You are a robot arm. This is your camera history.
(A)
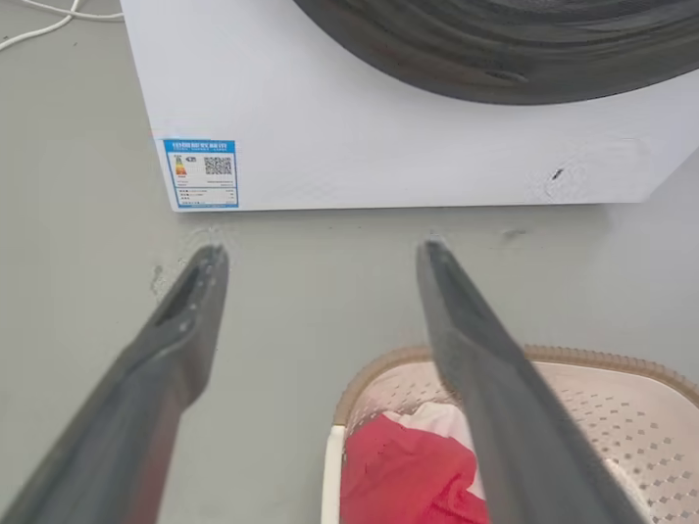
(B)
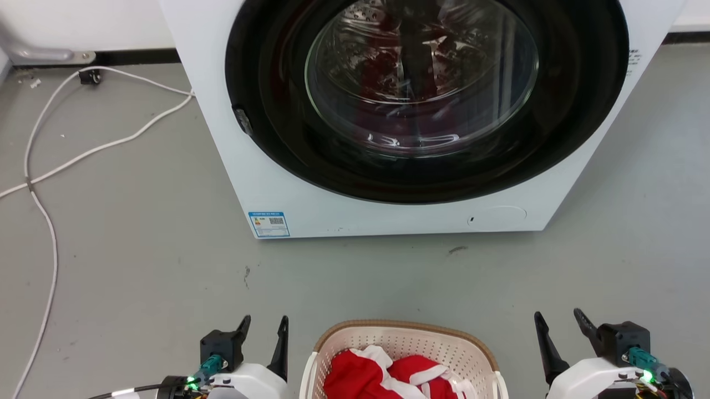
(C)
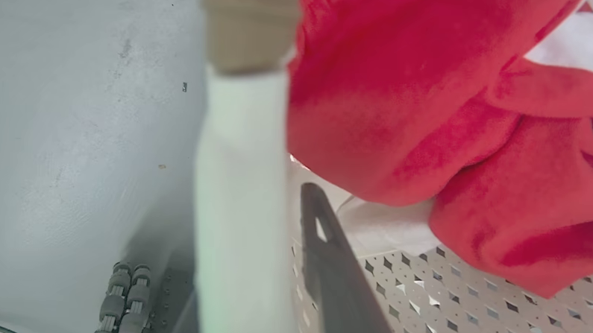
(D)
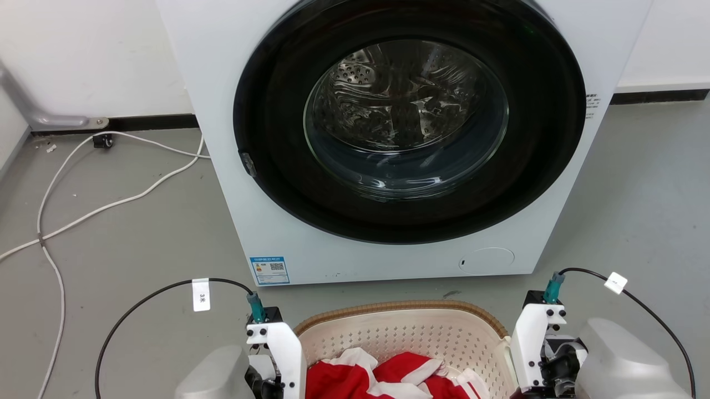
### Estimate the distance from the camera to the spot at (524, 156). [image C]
184 mm

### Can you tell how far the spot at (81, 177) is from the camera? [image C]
400 mm

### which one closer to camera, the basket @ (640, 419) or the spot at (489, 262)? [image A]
the basket @ (640, 419)

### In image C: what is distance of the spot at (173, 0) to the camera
369 mm

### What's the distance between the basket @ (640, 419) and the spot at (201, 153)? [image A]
470 mm

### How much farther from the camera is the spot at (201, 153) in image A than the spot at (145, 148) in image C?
80 mm

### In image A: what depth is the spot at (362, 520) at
388 mm

